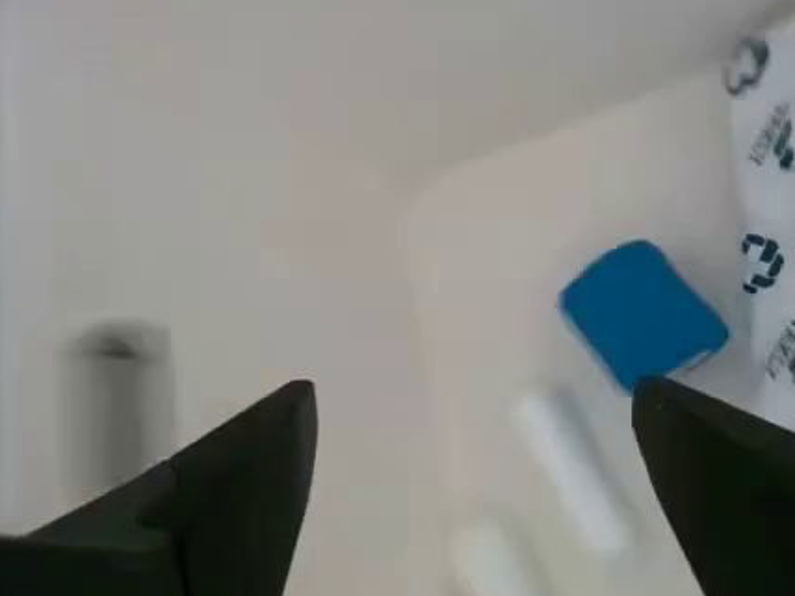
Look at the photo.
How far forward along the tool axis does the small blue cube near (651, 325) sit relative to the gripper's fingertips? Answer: about 0.126 metres
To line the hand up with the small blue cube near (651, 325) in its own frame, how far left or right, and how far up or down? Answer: 0.085 metres right, 0.040 metres down
